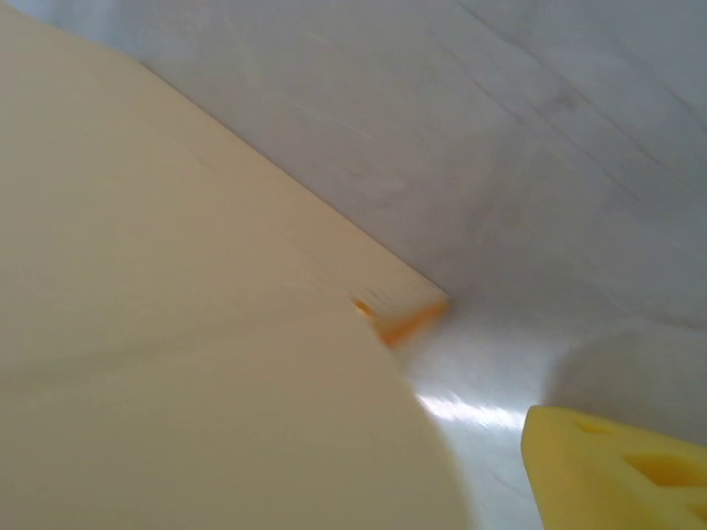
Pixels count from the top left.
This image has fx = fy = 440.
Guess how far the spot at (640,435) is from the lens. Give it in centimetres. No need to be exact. 7 cm
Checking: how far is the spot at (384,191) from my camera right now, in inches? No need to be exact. 4 in
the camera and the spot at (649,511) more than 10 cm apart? No
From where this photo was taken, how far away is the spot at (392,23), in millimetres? 104 mm
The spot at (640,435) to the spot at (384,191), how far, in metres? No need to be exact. 0.07 m
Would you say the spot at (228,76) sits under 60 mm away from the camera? No
